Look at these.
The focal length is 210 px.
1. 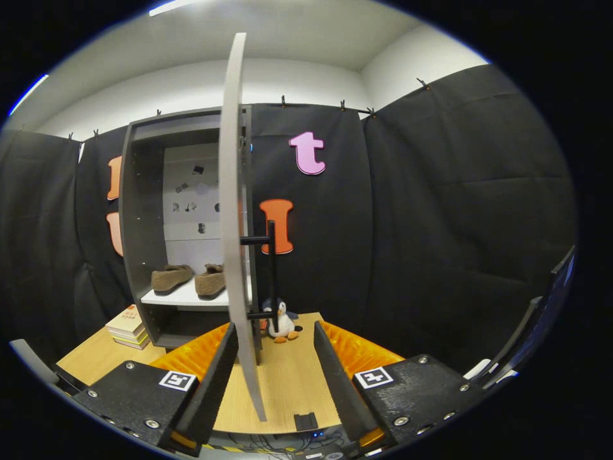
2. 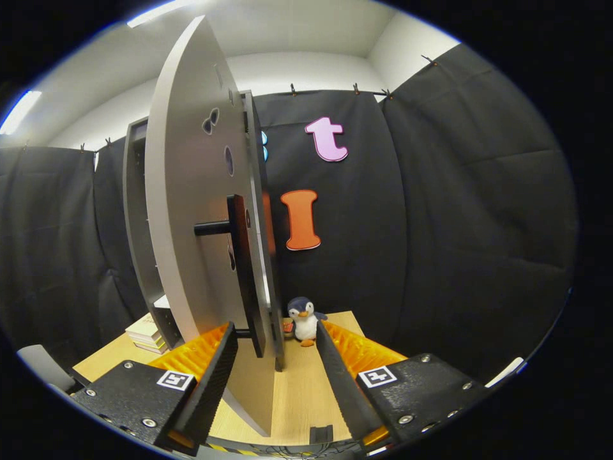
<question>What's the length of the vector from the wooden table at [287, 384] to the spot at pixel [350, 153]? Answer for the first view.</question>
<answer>Close to 46.0 inches.</answer>
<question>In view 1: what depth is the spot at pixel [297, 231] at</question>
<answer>About 39.7 inches from the camera.</answer>
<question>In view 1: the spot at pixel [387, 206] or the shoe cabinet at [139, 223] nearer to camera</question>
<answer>the shoe cabinet at [139, 223]</answer>
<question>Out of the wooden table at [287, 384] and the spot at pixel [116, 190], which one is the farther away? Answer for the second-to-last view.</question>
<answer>I'd go with the spot at pixel [116, 190].</answer>
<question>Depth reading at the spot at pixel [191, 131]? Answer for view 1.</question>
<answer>Maybe 18.8 inches.</answer>
